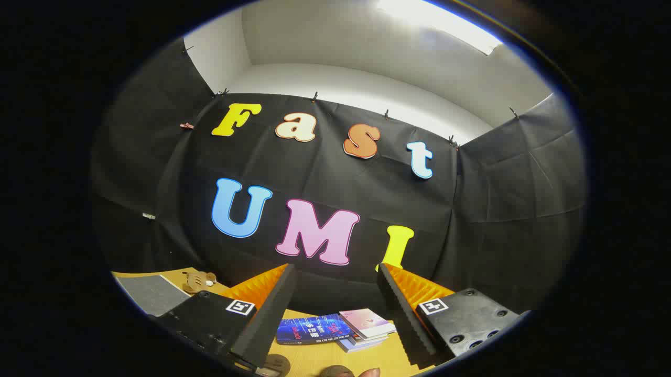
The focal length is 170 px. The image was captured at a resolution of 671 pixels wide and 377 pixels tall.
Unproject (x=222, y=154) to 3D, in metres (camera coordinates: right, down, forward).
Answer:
(-0.693, -0.278, 0.815)

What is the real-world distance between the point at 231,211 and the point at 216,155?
0.413 meters

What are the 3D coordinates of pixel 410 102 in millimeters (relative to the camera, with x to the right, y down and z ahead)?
(652, -989, 1288)

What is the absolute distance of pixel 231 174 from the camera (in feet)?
2.608

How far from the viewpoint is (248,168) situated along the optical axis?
32.15 inches

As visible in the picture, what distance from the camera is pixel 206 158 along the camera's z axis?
791 mm

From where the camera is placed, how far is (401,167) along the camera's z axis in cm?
95.0

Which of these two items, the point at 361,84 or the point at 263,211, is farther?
the point at 361,84

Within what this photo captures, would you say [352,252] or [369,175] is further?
[369,175]

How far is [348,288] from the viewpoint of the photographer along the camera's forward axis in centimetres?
72.8

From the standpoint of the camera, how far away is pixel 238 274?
26.37 inches

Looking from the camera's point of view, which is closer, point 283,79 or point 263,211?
point 263,211

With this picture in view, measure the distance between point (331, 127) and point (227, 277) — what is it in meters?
1.137

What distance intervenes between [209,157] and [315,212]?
0.764 metres

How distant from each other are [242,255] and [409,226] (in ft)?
2.884

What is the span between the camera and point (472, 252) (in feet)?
2.319

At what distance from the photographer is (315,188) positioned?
0.839 m
